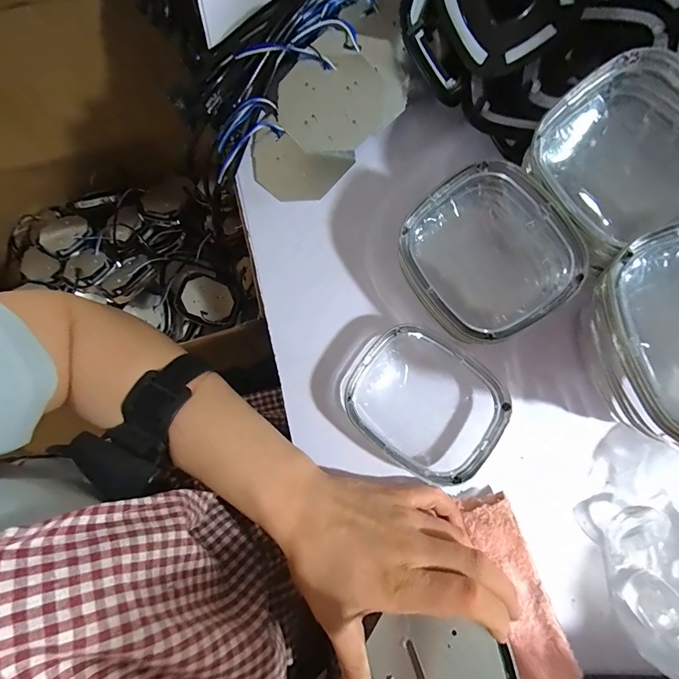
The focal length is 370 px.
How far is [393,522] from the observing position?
0.25 metres

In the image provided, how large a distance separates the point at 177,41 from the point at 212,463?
2.004ft

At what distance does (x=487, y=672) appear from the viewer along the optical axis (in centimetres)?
24.6

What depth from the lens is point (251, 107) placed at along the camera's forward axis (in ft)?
1.12

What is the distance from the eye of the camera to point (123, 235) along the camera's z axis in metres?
0.78

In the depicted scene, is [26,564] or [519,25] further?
[519,25]

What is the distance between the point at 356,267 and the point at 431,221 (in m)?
0.08

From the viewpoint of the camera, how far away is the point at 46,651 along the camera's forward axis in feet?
0.48

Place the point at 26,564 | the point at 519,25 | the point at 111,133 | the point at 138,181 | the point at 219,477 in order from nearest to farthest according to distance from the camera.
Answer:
1. the point at 26,564
2. the point at 219,477
3. the point at 519,25
4. the point at 111,133
5. the point at 138,181

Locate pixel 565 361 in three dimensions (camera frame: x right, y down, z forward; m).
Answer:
(0.199, 0.019, 0.331)

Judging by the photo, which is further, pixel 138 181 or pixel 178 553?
pixel 138 181

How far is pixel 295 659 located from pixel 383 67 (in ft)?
1.75

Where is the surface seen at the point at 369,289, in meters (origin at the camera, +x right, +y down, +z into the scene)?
(0.027, -0.047, 0.345)

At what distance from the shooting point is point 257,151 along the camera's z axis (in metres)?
0.35

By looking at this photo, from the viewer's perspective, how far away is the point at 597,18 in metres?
0.29

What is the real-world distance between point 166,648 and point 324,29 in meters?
0.46

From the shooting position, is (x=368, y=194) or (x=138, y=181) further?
(x=138, y=181)

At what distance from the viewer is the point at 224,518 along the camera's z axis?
0.967 ft

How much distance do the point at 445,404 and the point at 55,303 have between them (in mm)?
300

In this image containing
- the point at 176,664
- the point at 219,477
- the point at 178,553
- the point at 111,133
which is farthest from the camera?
the point at 111,133

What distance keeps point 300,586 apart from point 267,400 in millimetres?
244

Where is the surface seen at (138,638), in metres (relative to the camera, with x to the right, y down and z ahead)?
(-0.090, 0.133, 0.165)

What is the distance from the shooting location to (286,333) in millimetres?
334
